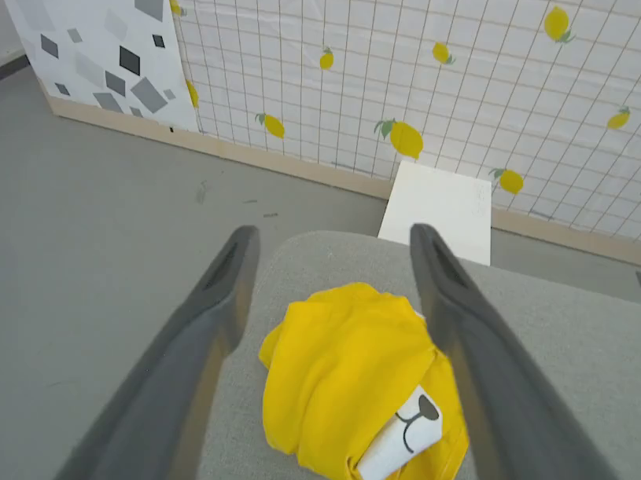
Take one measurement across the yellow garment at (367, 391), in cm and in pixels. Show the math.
Actual size ≈ 13.6 cm
Edge pixels: (326, 477), (409, 304)
Size in pixels = √((409 - 326)² + (477 - 304)²) = 192 px
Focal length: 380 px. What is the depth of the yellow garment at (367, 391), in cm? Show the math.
Distance from the camera = focal length × actual size / size in pixels = 380 × 13.6 / 192 = 26.9 cm
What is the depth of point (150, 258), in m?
0.87
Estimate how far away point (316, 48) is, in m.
0.81
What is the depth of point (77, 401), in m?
0.65
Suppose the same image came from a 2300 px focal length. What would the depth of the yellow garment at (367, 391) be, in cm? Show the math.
Distance from the camera = focal length × actual size / size in pixels = 2300 × 13.6 / 192 = 162.9 cm
